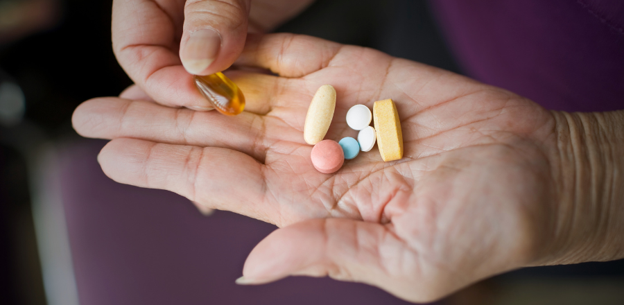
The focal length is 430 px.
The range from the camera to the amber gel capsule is 5.5 inches.
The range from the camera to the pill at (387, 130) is 5.4 inches.
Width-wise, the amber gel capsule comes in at 0.4 inches.
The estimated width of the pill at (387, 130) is 0.3 inches.
